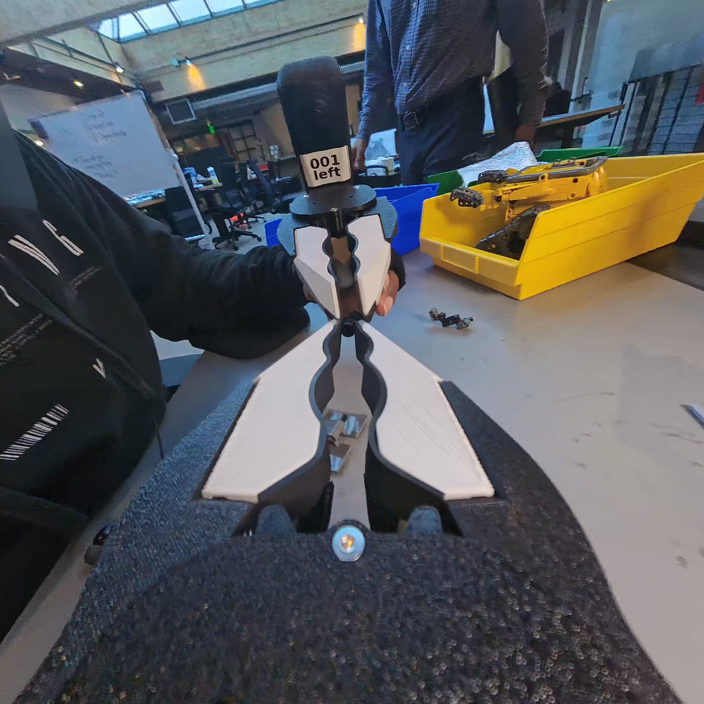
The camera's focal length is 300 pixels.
Prompt: How far does point 662,7 lie from the point of view of this shot? Answer in a sentence.
Response: Point 662,7 sits about 3345 mm away.

Prompt: How far does point 665,47 lie from the point of view of this shot? Answer in a sentence.
Response: Point 665,47 sits about 3381 mm away.

Prompt: How far does the yellow bin at 571,244 lie from the point of view of this shot? Answer in a sentence.
Response: The yellow bin at 571,244 sits about 334 mm away.

Prompt: How far does point 411,434 lie from the point of view of this shot? Answer in a sentence.
Response: Point 411,434 sits about 77 mm away.

Prompt: How far does the person at 449,95 lie from the point of view of this shot? Answer in a sentence.
Response: The person at 449,95 sits about 878 mm away.

Prompt: How far does point 669,114 lie from the point of view of this shot? Answer in a sentence.
Response: Point 669,114 sits about 3534 mm away.

Prompt: Based on this photo, what's the distance between the person at 449,95 and the yellow bin at 571,244? Tell me briefly.
Response: 841 mm or so.

Prompt: Quick check: how far is point 411,434 from point 662,7? Tell me briefly.
Response: Roughly 6190 mm in a straight line.

